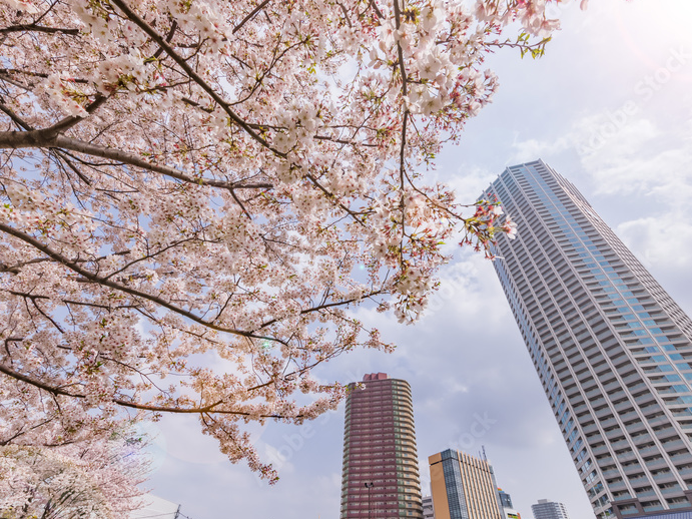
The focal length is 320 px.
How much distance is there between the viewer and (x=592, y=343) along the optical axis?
45.4 m

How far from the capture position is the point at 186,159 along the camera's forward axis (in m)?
3.98

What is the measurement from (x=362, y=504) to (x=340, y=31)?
76373mm

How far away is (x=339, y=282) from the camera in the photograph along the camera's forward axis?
15.0ft

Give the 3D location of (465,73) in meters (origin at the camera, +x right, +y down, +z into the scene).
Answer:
(0.92, -1.41, 2.46)

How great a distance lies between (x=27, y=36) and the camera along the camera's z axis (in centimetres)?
412

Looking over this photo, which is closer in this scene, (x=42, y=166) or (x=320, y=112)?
(x=320, y=112)

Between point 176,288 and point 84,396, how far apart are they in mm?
1627

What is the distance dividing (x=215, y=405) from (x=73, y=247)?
2.41 m

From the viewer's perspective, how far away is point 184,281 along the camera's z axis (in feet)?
15.5

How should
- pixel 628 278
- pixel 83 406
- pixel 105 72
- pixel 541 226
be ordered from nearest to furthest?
pixel 105 72
pixel 83 406
pixel 628 278
pixel 541 226

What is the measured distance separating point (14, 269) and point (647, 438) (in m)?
55.2

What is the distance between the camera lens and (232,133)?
2895mm

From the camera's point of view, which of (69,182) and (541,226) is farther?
(541,226)

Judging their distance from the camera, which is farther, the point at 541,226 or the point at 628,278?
the point at 541,226

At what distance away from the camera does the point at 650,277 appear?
5261 cm

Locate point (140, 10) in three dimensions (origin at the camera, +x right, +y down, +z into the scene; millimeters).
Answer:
(-1666, -2034, 2778)

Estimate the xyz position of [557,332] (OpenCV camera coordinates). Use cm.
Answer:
(3465, 1189, 5031)

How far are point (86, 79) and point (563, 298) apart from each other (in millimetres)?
62889

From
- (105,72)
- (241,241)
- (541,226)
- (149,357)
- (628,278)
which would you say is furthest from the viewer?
(541,226)

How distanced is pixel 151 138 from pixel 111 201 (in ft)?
4.25

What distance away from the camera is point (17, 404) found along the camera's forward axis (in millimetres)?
5700

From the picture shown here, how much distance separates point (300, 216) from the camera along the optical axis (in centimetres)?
345
